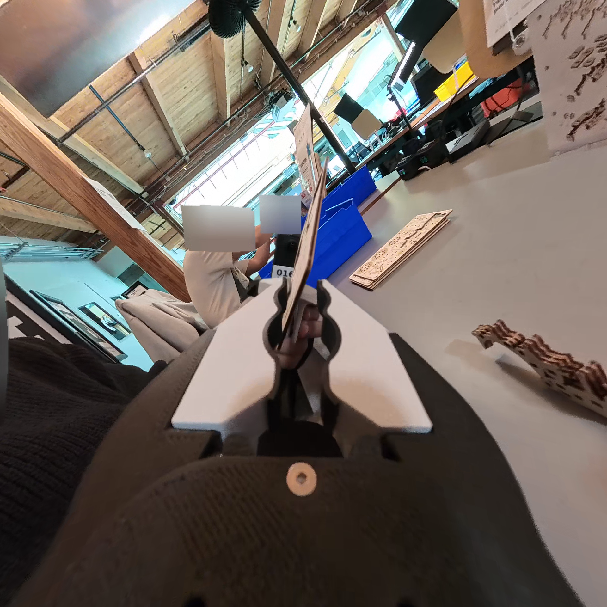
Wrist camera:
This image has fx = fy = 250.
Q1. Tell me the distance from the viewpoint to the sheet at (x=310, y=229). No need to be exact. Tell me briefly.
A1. Its depth is about 0.14 meters.

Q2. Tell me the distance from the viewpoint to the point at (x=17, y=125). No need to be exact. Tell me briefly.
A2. The camera is 1.51 meters from the point at (x=17, y=125).

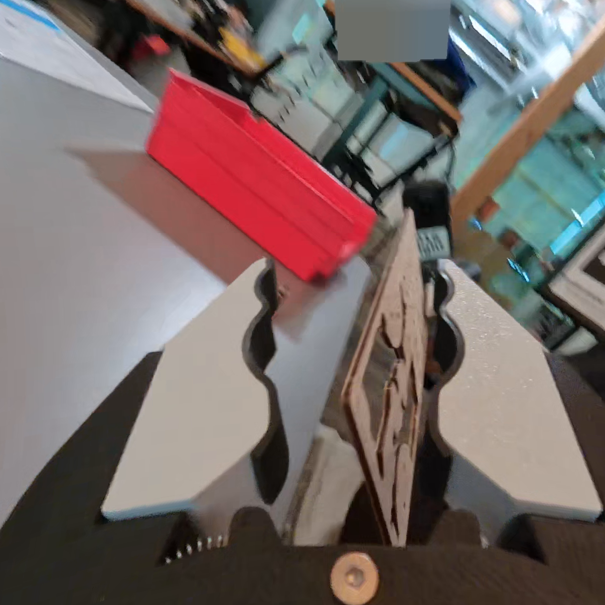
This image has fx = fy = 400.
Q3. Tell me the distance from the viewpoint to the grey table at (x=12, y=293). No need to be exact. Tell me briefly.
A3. Its depth is about 0.25 meters.

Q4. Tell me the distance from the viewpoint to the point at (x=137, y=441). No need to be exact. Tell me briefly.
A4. The camera is 0.08 meters from the point at (x=137, y=441).

